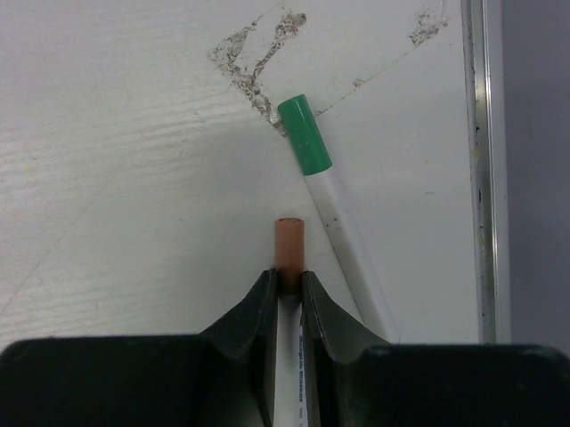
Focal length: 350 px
1. Okay, and how long is the green cap? Use cm. Leave out the unit.
3.1
2. Let's figure out how wide the green cap is. Use cm. Leave out the unit.
1.2
